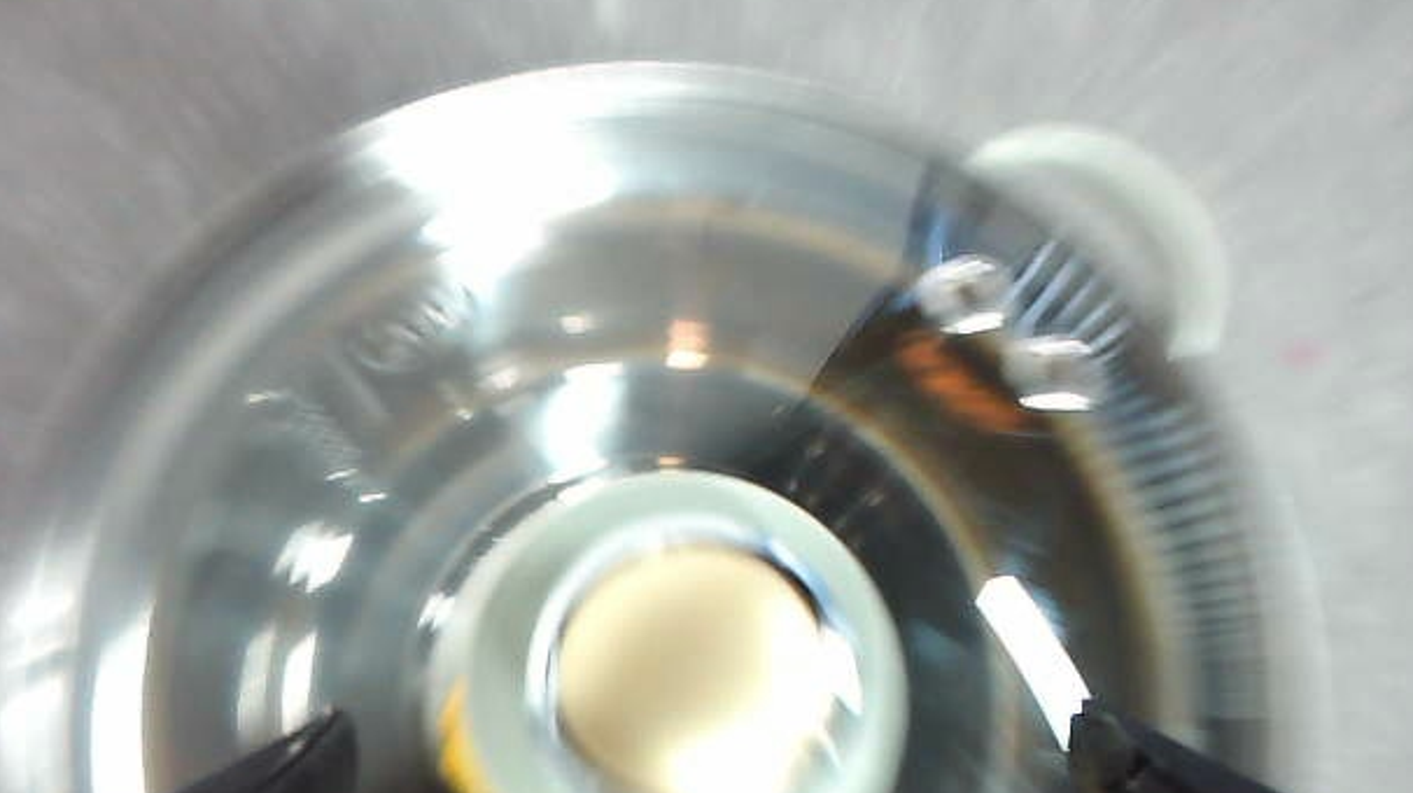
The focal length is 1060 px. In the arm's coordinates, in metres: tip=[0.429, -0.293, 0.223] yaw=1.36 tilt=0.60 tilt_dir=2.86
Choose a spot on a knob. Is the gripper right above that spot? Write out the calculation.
Knob: pixel (677, 684)
Going straight down, the gripper lands at: (707, 746)
Error right in the picture ≈ -0.004 m
Error up in the picture ≈ 0.008 m
Picture right, in the arm's axes = (cos(yaw), sin(yaw)) = (cos(1.36), sin(1.36)) = (0.209, 0.978)
Picture up, in the arm's axes = (-sin(yaw), cos(yaw)) = (-0.978, 0.209)
Move = error right · picture right + error up · picture up = -0.004 · (0.209, 0.978) + 0.008 · (-0.978, 0.209) = (-0.009, -0.002) m
New position = tip + move = (0.429, -0.293) + (-0.009, -0.002) = (0.420, -0.295) m
Length of the move = √((-0.009)² + (-0.002)²) = 0.009 m
Lined up (within 0.02 m)? 0.009 < 0.02, so yes
